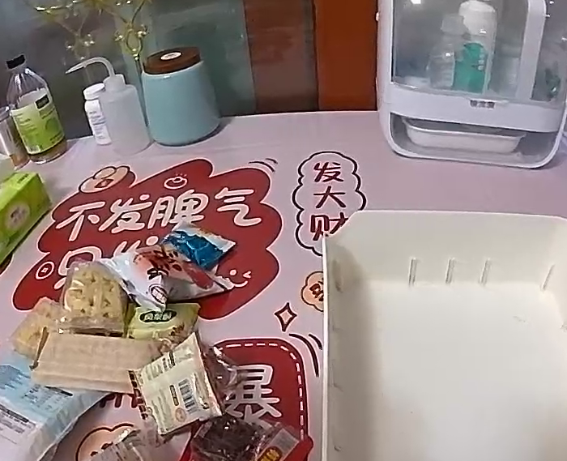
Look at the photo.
- What's the range from the camera to the spot at (x=362, y=91)? (Unit: cm)
- ~80.5 centimeters
- Which of these two is further from the camera: the spot at (x=481, y=429), the spot at (x=145, y=153)?
- the spot at (x=145, y=153)
- which of the spot at (x=241, y=459) and the spot at (x=266, y=23) does the camera see from farther away
- the spot at (x=266, y=23)
- How far back from the lens is the spot at (x=1, y=32)? (Unit: cm)
- ~74.8 centimeters
- How far back from the lens is the spot at (x=477, y=49)? (Unit: cm)
- ~58.2 centimeters
- What's the length of the vector from the spot at (x=145, y=153) to the spot at (x=481, y=429)? (Unit: cm)
- ~62.1 centimeters
